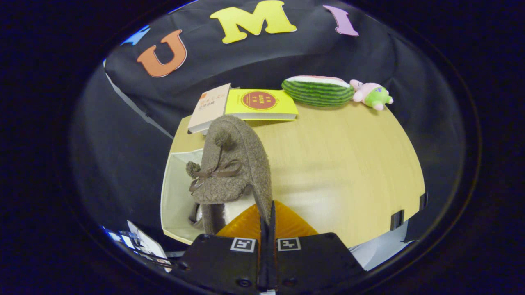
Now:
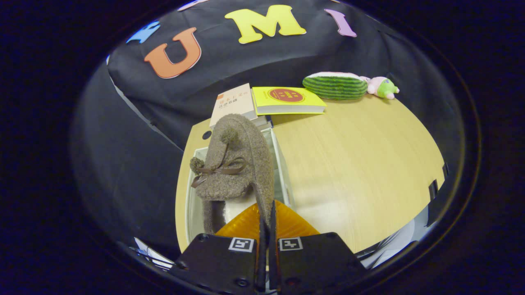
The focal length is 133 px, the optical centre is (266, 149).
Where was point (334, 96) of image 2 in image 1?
[311, 103]
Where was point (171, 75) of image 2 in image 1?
[161, 74]
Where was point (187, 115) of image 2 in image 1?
[177, 109]
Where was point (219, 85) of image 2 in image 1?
[204, 83]
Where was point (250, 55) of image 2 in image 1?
[234, 54]
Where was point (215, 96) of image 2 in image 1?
[200, 94]
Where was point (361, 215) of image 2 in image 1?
hidden
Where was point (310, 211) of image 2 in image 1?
hidden
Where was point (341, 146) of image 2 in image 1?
[299, 158]
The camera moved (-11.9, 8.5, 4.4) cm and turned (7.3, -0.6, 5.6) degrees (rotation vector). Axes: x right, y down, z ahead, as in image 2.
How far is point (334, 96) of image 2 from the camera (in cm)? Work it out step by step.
Same point in image 1: (311, 103)
Lens distortion: too large to triangulate
Depth: about 45.9 cm
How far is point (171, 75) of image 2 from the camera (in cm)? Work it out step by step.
Same point in image 1: (161, 74)
Lens distortion: too large to triangulate
Depth: about 44.9 cm
